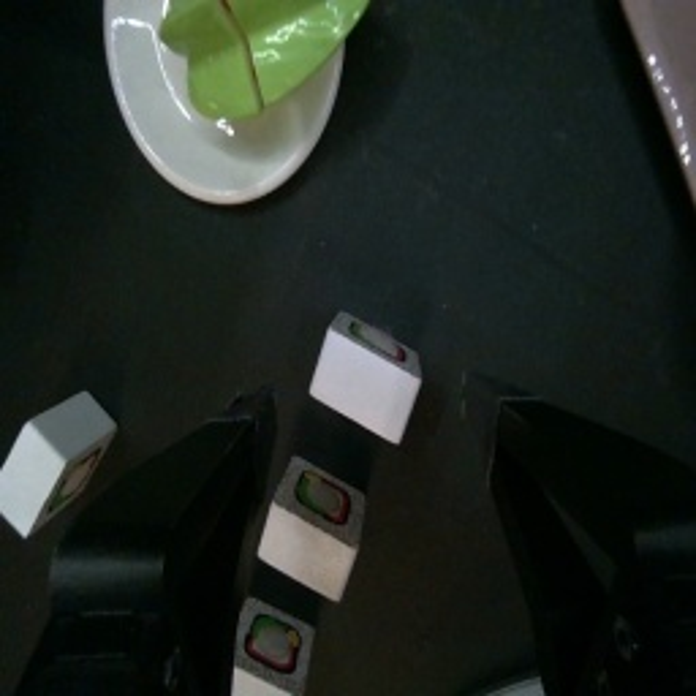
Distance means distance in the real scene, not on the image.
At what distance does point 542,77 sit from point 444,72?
3.8 centimetres

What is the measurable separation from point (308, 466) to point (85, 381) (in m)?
0.12

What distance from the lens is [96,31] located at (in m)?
0.18

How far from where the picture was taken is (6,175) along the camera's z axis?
0.20 m

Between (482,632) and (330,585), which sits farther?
(482,632)

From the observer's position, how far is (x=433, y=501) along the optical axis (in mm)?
194

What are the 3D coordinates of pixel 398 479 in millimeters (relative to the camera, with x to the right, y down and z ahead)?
(22, 46, 195)

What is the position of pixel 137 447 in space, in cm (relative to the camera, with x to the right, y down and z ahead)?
(-10.6, 3.8, 21.1)

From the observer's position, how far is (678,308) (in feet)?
0.55

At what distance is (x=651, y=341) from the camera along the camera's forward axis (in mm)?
172

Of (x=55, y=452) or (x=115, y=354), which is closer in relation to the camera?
(x=55, y=452)

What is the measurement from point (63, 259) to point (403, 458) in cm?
17.6

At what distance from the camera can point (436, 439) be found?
0.624 ft

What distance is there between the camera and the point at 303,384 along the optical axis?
19.5cm

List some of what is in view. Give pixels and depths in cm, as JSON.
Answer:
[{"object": "white plate", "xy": [232, 164], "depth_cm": 17.7}]

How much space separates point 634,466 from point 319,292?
0.429ft

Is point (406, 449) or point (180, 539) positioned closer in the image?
point (180, 539)

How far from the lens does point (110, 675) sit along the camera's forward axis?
64 millimetres
